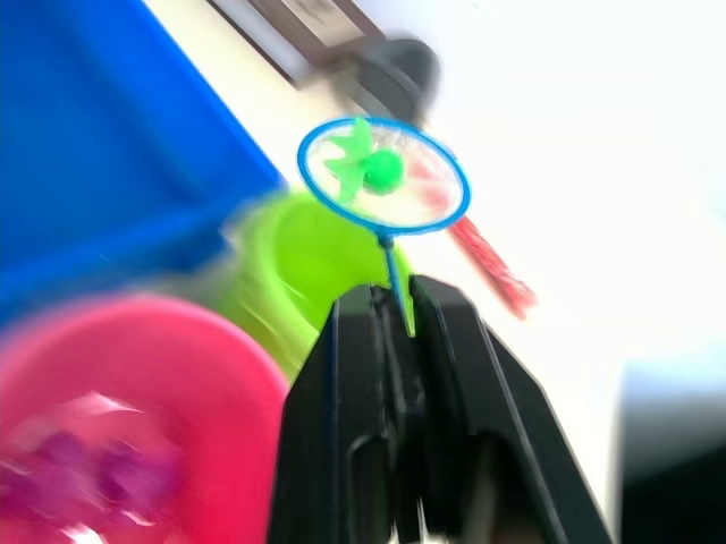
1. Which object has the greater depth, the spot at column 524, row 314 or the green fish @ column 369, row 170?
spot at column 524, row 314
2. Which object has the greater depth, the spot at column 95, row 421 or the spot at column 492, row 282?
spot at column 492, row 282
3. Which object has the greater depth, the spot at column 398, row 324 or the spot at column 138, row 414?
spot at column 138, row 414
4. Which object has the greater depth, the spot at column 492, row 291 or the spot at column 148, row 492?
spot at column 492, row 291
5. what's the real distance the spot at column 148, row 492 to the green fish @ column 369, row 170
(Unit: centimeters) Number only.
16.3
